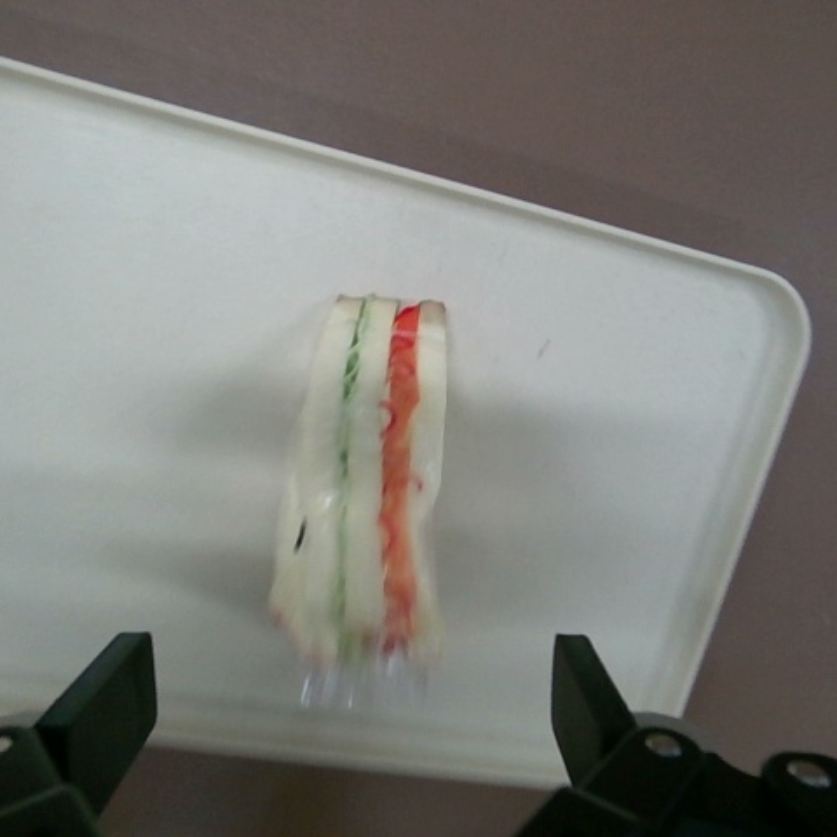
**What side-to-side motion aligns the claw with the tray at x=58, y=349 (centimetres)? Digits only. Count right as positive.**
-12.7

**how far do I still have to push forward to be even with the tray
Measure in centimetres. Digits only.**
11.7

**Does pointing the jaws straight at the tray require an upward or a downward shift in the gripper camera image?**
up

